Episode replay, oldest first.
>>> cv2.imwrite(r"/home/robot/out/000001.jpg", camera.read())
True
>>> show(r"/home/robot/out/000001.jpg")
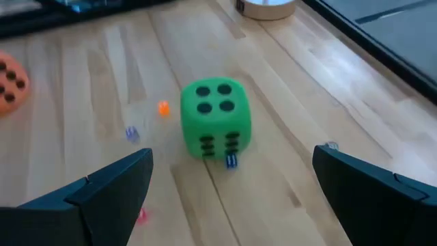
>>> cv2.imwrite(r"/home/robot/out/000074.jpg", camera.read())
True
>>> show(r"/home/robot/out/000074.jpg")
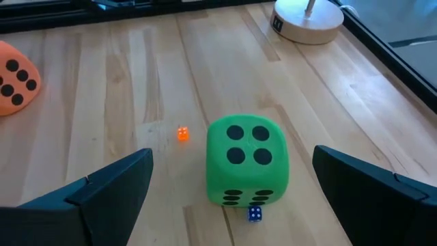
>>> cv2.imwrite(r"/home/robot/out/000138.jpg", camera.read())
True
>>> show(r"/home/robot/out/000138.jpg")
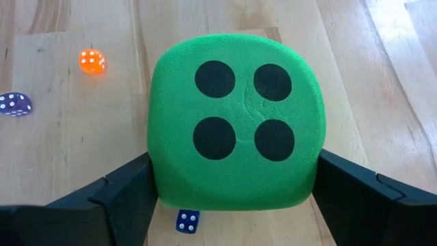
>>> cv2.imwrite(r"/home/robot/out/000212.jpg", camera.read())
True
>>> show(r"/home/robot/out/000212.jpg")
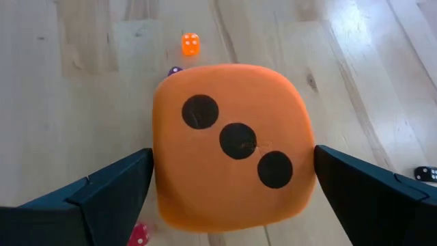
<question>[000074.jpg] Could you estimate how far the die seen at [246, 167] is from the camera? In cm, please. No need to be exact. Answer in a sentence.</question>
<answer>I'd say 20 cm.</answer>
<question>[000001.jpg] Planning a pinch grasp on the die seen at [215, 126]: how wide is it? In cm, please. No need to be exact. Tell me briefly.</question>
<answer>Approximately 8 cm.</answer>
